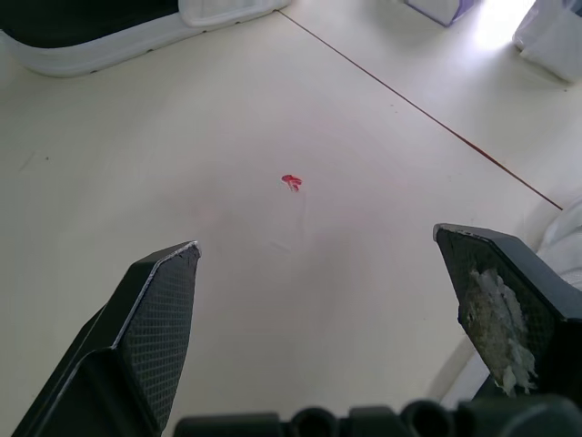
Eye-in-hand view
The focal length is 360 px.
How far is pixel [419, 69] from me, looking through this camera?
It's 29.4 cm away.
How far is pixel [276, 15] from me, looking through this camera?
It's 29.8 cm away.
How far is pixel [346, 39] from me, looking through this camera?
It's 29.6 cm away.
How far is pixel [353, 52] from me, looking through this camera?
It's 29.0 cm away.
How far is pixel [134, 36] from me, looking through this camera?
It's 24.6 cm away.
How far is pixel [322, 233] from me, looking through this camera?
It's 20.4 cm away.
